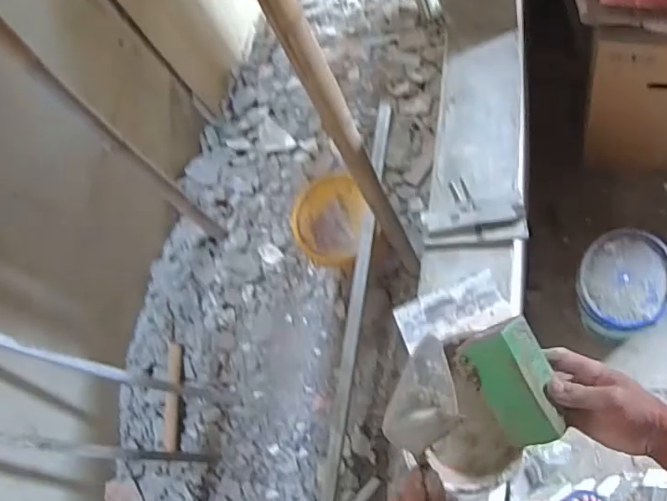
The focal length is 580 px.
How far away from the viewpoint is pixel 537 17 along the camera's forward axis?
6.191 ft

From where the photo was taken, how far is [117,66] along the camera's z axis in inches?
76.62

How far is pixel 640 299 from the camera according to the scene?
4.747 ft

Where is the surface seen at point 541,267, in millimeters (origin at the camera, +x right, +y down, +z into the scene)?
(708, 72, 1885)

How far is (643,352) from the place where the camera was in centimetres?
166.7

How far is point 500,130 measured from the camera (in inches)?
43.74

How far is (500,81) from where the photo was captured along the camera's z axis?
44.82 inches

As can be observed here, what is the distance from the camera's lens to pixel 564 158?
1933 millimetres

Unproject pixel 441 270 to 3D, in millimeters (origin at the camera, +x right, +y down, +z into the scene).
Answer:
(199, 40, 1052)

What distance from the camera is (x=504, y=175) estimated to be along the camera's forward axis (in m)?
1.072

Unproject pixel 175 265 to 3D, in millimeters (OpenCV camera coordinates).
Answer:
(-618, 71, 2190)

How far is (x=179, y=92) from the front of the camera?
2.262 meters
